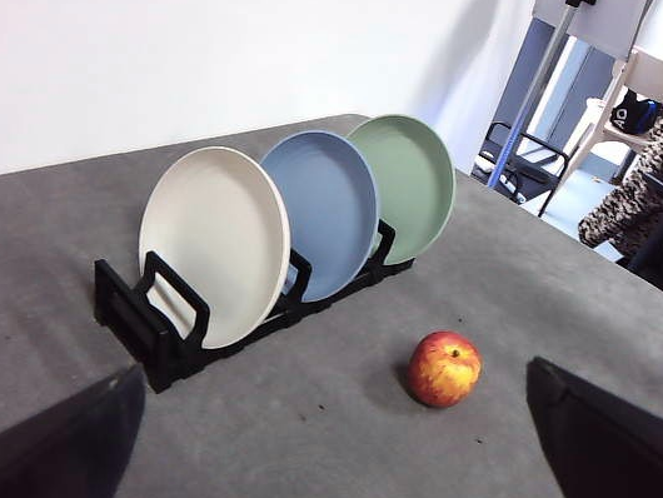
- Relative to the camera, is the stand at (518,125) farther off than the spot at pixel (248,39)?
- yes
- Please compute the straight-line distance between the spot at pixel (335,1) and the spot at pixel (214,478). Give it in inches. Tell me briefly.
- Close to 32.9 in.
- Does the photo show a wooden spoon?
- no
- Need to know how much deeper the spot at pixel (130,234) is than the spot at pixel (602,458). Give it in inches. Tell me briefly.
- Something like 24.9 in.
